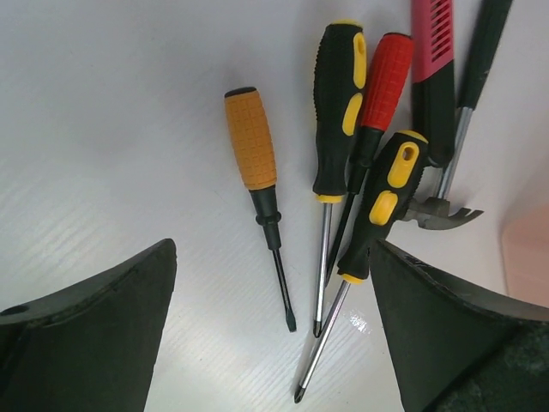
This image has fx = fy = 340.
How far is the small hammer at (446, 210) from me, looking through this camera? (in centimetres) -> I'd estimate 23 cm.
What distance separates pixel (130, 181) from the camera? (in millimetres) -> 188 mm, roughly.
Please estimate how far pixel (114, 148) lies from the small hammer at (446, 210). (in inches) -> Roughly 9 in.
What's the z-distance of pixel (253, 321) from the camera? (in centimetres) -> The camera is 22 cm from pixel (253, 321).
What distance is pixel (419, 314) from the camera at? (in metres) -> I'd say 0.10 m.
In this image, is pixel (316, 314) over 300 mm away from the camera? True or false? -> False
